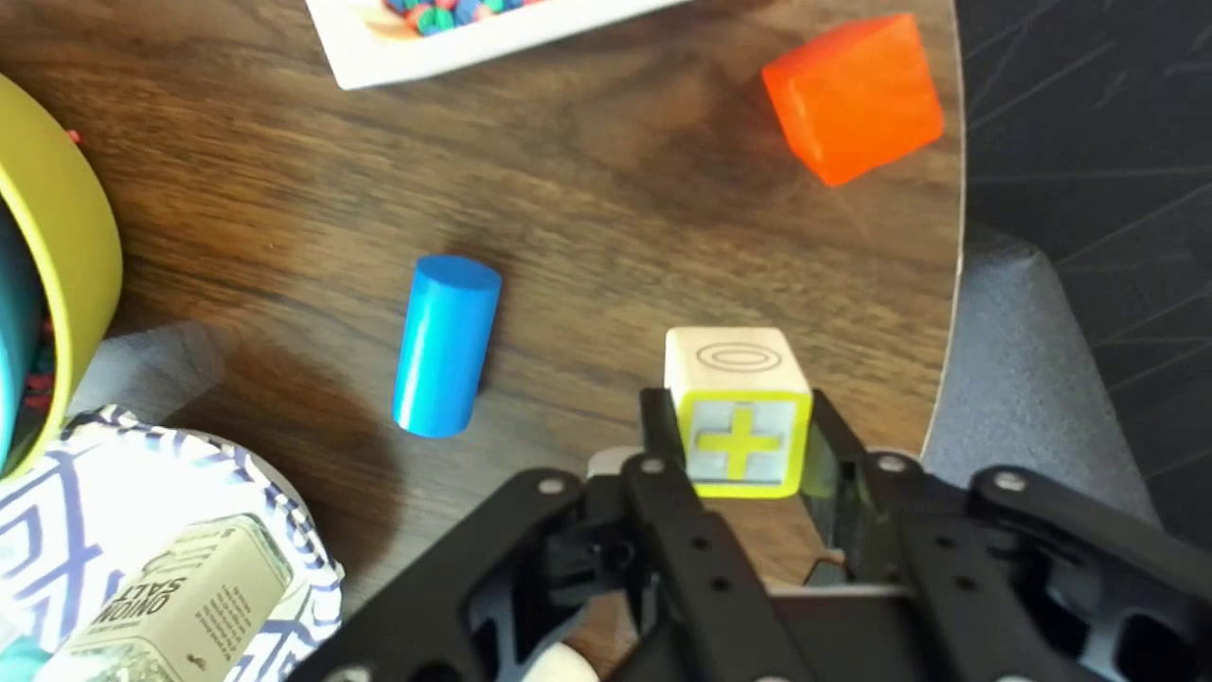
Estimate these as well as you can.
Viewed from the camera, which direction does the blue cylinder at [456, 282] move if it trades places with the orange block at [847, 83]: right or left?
right
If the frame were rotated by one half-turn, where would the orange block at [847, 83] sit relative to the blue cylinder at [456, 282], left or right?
left
